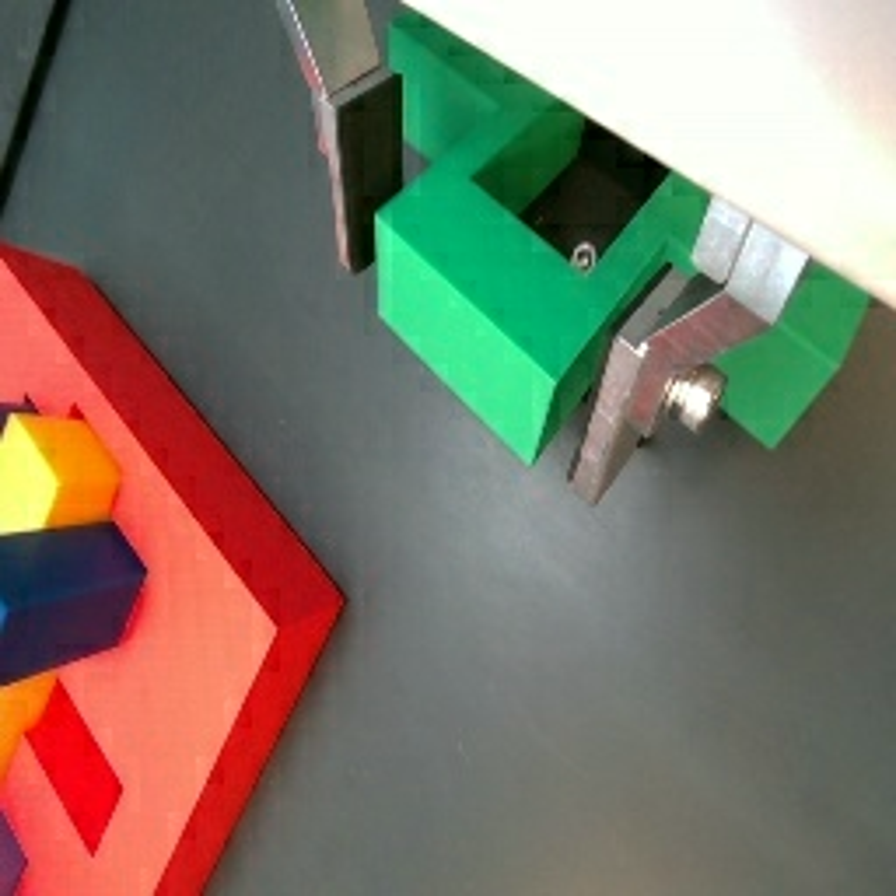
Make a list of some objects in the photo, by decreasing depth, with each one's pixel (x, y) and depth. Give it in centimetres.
1. yellow block: [54, 474], 21.9 cm
2. red board: [232, 617], 21.8 cm
3. dark blue block: [64, 593], 20.5 cm

